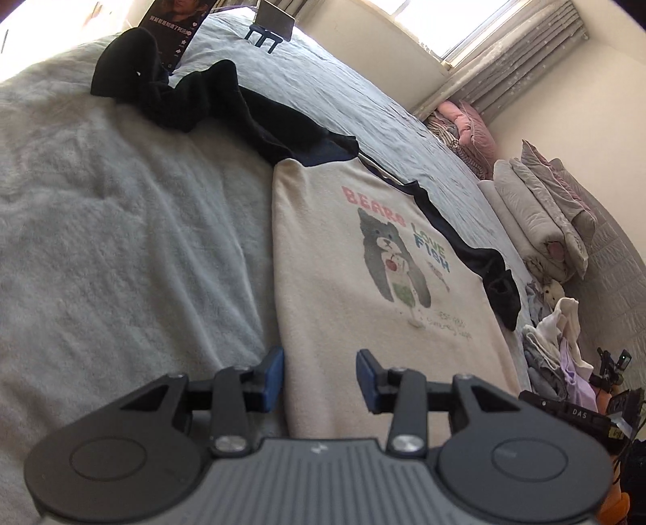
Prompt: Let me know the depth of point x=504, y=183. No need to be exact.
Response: About 130 cm.

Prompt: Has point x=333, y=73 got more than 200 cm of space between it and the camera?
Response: no

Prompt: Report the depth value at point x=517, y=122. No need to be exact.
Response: Roughly 203 cm from the viewpoint.

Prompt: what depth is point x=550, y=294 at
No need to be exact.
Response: It's 112 cm away.

